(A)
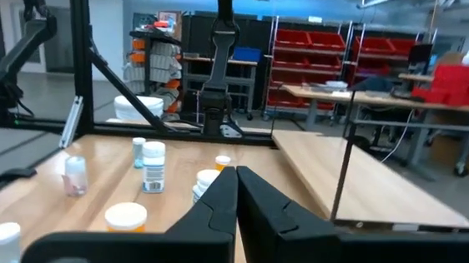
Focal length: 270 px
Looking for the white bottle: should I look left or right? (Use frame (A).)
left
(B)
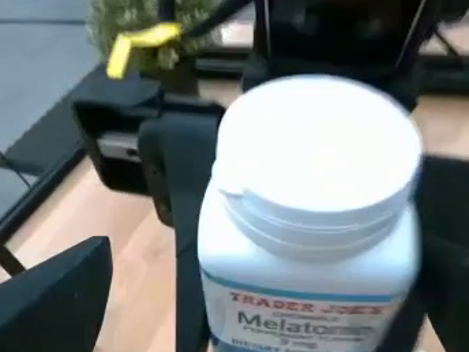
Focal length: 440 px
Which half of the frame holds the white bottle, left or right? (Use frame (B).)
right
